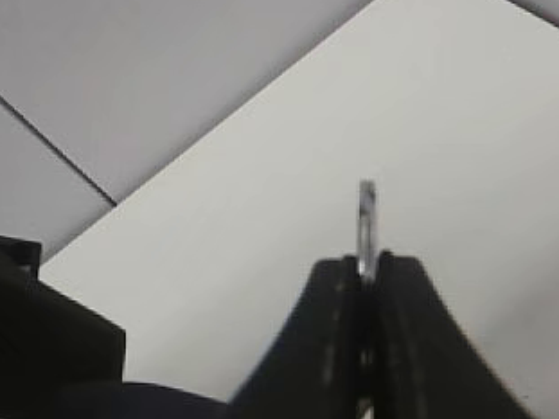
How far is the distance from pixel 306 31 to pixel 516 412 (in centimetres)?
68.9

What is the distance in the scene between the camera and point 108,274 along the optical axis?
69.3 centimetres

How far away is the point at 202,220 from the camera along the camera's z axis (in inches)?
26.04

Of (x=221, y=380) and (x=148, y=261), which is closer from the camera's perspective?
(x=221, y=380)

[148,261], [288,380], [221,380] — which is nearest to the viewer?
[288,380]

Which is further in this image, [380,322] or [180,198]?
[180,198]

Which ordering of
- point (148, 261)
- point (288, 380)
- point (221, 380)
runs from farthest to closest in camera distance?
point (148, 261) > point (221, 380) > point (288, 380)

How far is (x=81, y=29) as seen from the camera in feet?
2.289

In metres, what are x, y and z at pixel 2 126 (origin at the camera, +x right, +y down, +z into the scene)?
(-0.215, -0.066, 0.720)

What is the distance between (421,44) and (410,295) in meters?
0.559

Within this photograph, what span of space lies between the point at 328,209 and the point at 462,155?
98mm

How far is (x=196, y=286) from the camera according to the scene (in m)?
0.602

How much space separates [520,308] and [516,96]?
6.37 inches

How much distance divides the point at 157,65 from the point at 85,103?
2.52 inches

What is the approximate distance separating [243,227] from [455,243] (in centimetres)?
19.0

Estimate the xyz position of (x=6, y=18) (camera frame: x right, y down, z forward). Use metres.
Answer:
(-0.203, -0.144, 0.680)

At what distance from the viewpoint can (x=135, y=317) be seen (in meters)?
0.626

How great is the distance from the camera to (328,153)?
0.613 m

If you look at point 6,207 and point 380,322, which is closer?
point 380,322

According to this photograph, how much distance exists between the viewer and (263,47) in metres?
0.745

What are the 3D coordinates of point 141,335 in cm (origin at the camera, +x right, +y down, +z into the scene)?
(-9.0, 8.2, 60.5)

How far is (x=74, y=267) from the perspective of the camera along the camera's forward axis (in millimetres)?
737

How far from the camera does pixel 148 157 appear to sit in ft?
2.509
